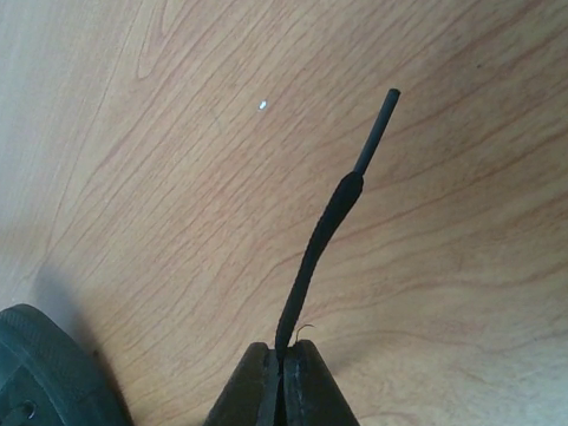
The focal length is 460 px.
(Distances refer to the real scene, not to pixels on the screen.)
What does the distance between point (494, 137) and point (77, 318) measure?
10.53 inches

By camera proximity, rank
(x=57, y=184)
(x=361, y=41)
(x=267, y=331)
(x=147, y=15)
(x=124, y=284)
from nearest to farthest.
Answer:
(x=361, y=41) → (x=267, y=331) → (x=147, y=15) → (x=124, y=284) → (x=57, y=184)

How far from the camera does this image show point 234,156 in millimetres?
173

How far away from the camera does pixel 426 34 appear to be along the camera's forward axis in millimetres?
118

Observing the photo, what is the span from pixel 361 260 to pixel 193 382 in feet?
0.373

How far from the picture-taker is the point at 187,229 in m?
0.198

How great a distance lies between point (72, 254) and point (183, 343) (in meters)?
0.115

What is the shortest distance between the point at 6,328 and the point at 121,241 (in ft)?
0.324

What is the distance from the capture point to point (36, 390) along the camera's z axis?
9.86 inches

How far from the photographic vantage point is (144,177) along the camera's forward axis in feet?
0.710

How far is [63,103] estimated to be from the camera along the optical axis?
266mm

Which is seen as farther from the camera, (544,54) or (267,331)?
(267,331)

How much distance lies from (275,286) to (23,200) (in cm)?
25.0

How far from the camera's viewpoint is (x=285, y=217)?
0.524ft

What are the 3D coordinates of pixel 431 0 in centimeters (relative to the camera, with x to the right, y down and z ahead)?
(3.7, -5.4, 11.6)

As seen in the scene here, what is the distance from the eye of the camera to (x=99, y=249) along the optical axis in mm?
257

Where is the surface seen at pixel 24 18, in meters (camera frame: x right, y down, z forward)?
(-0.169, -0.127, 0.291)

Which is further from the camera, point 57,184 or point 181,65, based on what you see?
point 57,184

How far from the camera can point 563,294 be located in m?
0.105

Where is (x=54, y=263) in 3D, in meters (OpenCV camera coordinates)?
(-0.152, 0.034, 0.303)

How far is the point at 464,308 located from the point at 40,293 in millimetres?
304

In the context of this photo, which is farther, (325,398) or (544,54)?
(544,54)

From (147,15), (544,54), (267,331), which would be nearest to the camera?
(544,54)
